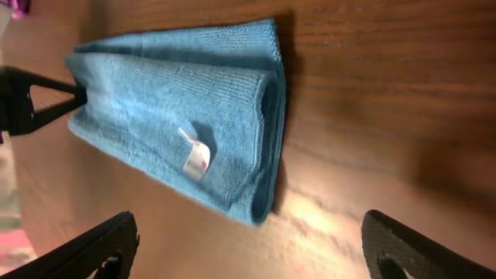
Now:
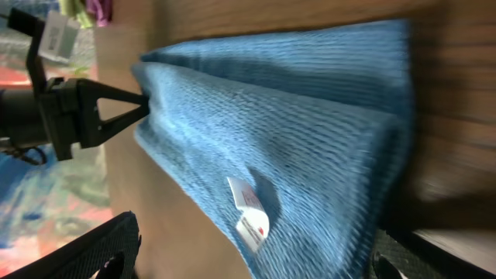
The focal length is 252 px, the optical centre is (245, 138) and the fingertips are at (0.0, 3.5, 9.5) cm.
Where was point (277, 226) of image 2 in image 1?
[216, 157]
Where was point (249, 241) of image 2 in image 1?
[195, 174]
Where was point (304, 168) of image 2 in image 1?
[229, 109]
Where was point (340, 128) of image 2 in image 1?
[246, 80]
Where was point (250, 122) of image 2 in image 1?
[192, 86]
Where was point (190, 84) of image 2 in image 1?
[138, 65]
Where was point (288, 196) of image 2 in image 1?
[221, 132]
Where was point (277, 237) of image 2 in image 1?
[216, 164]
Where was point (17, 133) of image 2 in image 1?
out of view
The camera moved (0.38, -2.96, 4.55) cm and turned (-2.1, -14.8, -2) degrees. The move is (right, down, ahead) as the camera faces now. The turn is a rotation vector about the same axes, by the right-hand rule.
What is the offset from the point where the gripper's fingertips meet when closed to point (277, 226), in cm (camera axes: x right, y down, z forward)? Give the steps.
In image 1: (216, 157)
Lens distortion: small
Corrected for the turn = (216, 157) rotated by (2.1, 14.8, 2) degrees = (281, 148)
Parallax in y = 148 - 226 = -78 px
Pixels from centre = 148 - 138 = 10 px
Depth = (focal length × move down - pixels from centre × move ahead) / parallax = (252 × (-2.96) - 10 × 4.55) / (-78) = (-745.92 - 45.5) / (-78) = -791.42 / (-78) = 10.1 cm
Right of the camera = (x - centre x) × depth / focal length = (277 - 245) × 10.1 / 252 = 1.3 cm
Down from the camera = (y - centre y) × depth / focal length = (226 - 138) × 10.1 / 252 = 3.5 cm
From the fingertips = (right, down, depth) - fingertips = (1.3, 3.5, 10.1) - (0.0, 3.5, 9.5) = (1.3, 0.0, 0.6) cm
Between the fingers? maybe
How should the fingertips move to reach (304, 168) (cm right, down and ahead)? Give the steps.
In image 1: (229, 109)
Lens distortion: small
Corrected for the turn = (229, 109) rotated by (2.1, 14.8, 2) degrees = (296, 100)
Parallax in y = 100 - 168 = -68 px
Pixels from centre = 100 - 138 = -38 px
Depth = (focal length × move down - pixels from centre × move ahead) / parallax = (252 × (-2.96) - (-38) × 4.55) / (-68) = (-745.92 - (-172.9)) / (-68) = -573.02 / (-68) = 8.4 cm
Right of the camera = (x - centre x) × depth / focal length = (304 - 245) × 8.4 / 252 = 2.0 cm
Down from the camera = (y - centre y) × depth / focal length = (168 - 138) × 8.4 / 252 = 1.0 cm
From the fingertips = (right, down, depth) - fingertips = (2.0, 1.0, 8.4) - (0.0, 3.5, 9.5) = (2.0, -2.5, -1.1) cm
Between the fingers? no
